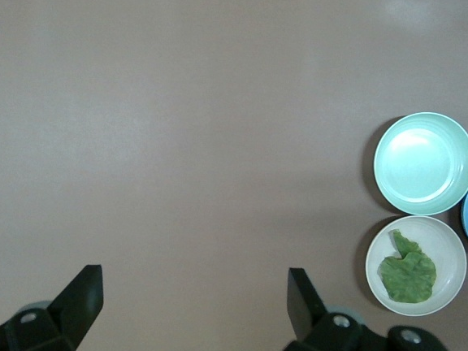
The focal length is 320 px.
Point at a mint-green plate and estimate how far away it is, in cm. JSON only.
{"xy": [424, 163], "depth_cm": 61.3}
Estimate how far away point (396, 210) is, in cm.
62.3
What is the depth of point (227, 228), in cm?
61.6
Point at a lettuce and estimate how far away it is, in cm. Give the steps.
Pixel: (408, 270)
Edges: (398, 302), (418, 245)
Size in pixels = sqrt((418 - 398)^2 + (302 - 245)^2) = 60 px
Physical size ≈ 11.8 cm
Depth = focal length * physical size / size in pixels = 320 * 11.8 / 60 = 62.9 cm
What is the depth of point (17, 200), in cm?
60.5
